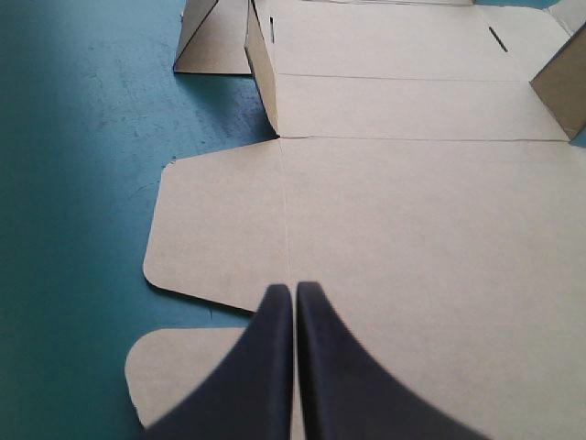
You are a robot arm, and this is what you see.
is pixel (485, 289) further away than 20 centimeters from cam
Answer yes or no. Yes.
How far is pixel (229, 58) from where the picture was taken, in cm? 49.7 centimeters or so.
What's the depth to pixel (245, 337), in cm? Pixel (245, 337) sits about 8.9 centimeters away.
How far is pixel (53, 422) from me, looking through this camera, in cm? The depth is 24.8 centimeters.
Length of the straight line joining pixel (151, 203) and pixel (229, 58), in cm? They're about 21.8 centimeters apart.
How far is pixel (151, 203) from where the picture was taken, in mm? Looks like 352 millimeters.
